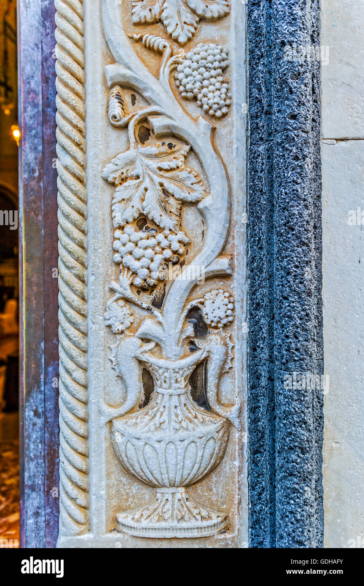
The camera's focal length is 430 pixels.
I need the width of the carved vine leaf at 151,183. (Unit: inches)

About 5.1in, judging by the image.

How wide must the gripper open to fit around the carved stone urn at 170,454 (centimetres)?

That'd be about 15.9cm.

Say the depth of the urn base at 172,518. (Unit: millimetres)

Somewhere near 633mm.

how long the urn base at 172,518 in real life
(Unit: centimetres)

Around 16.4cm long.

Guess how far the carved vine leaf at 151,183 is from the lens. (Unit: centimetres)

63.9cm.

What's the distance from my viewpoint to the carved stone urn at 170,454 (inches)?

I'd estimate 24.7in.

